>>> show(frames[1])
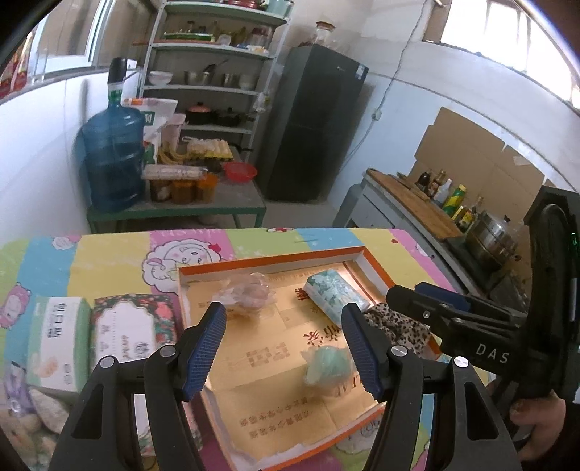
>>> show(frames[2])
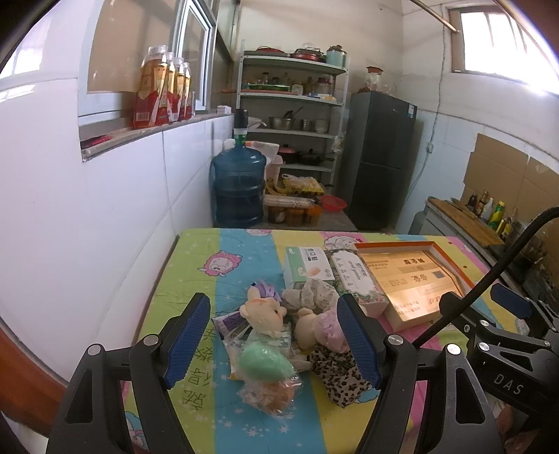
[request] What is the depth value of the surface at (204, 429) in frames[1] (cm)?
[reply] 14.1
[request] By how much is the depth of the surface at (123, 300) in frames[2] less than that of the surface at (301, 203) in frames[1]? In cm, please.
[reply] 195.8
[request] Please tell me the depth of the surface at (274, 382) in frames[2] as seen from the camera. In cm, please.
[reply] 19.8
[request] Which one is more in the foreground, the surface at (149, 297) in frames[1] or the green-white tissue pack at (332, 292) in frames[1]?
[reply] surface at (149, 297) in frames[1]
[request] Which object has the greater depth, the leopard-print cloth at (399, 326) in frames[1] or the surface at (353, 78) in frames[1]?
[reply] surface at (353, 78) in frames[1]
